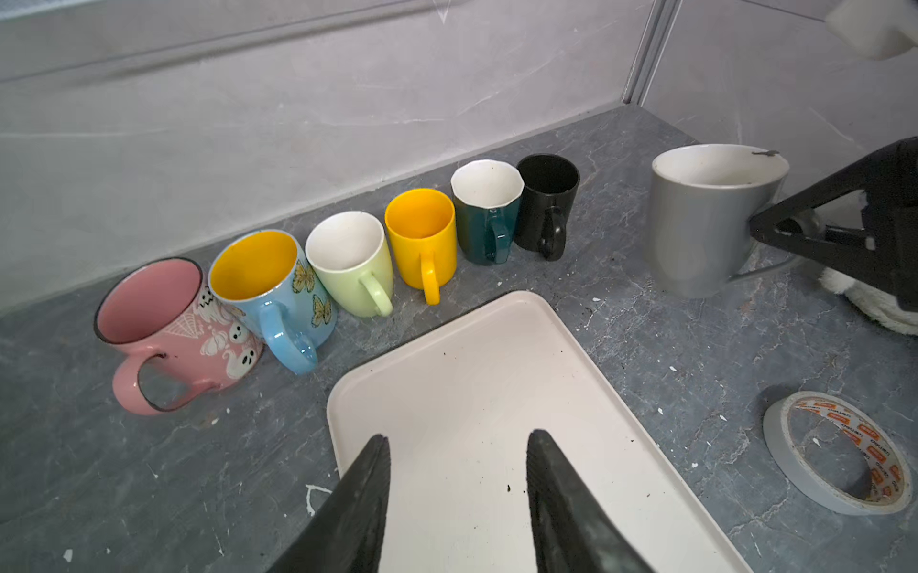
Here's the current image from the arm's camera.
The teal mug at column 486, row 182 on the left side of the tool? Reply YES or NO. NO
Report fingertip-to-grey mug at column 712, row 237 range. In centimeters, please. 24.3
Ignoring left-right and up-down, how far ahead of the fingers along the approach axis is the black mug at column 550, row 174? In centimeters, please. 38.9
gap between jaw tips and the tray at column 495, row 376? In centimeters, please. 26.6
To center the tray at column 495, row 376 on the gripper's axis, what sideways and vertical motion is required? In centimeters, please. right 4.3 and down 16.5
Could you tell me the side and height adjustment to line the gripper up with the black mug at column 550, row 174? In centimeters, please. right 13.1 and up 0.2
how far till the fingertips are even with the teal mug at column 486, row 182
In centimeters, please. 35.6
